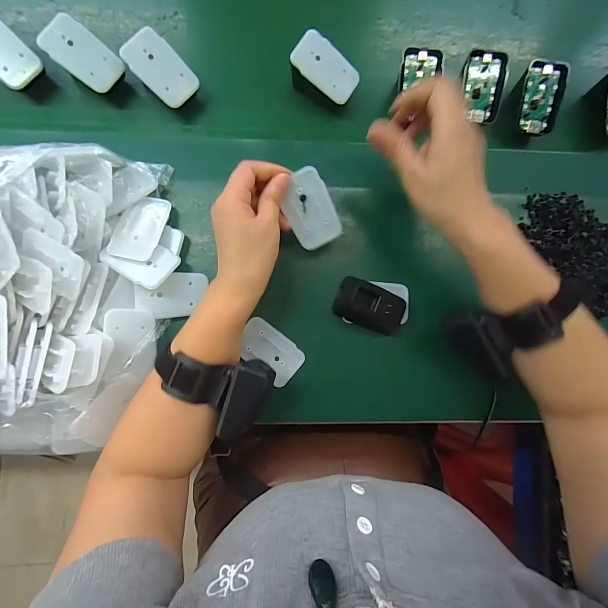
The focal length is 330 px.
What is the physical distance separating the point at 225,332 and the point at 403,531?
0.20 metres

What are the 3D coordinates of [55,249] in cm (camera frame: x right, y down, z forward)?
(-21.6, -4.7, 28.3)

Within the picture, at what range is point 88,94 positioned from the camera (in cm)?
35.5

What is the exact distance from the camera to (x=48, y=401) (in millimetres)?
273

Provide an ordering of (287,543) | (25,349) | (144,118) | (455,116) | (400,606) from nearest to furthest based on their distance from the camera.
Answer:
(400,606) → (287,543) → (455,116) → (25,349) → (144,118)

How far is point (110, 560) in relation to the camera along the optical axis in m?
0.20

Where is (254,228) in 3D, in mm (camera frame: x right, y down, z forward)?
(-41, -62, 268)

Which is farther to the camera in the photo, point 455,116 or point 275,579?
point 455,116

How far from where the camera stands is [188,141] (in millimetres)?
375

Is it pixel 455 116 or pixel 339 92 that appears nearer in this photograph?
pixel 455 116

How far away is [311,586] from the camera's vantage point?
0.19 meters

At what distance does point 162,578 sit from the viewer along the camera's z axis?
20.2 centimetres

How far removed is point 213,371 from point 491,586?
22.8 cm

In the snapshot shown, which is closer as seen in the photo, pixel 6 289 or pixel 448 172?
pixel 448 172

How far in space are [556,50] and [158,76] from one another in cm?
138.1

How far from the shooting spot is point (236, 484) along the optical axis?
1.164 feet

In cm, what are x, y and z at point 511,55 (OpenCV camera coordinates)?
(23.9, -28.6, 37.5)

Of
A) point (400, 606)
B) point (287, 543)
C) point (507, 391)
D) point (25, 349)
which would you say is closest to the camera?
point (400, 606)

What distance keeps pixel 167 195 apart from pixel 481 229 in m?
0.30

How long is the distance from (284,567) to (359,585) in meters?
0.05

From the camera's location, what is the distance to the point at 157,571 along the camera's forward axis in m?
0.20

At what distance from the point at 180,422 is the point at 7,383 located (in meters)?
0.14

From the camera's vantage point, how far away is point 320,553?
0.700 ft
